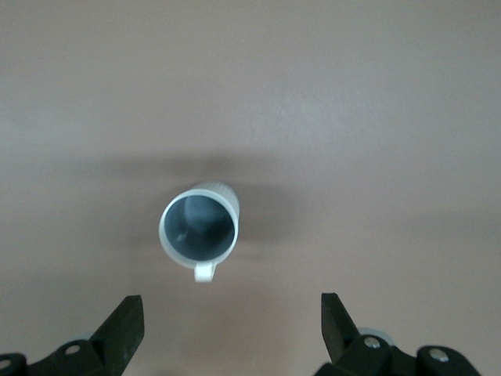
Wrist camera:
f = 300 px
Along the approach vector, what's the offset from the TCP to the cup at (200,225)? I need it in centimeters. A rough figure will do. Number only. 24
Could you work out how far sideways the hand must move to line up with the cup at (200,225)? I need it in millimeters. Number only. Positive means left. +57
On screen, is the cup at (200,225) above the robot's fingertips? yes
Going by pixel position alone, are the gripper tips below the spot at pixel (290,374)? no
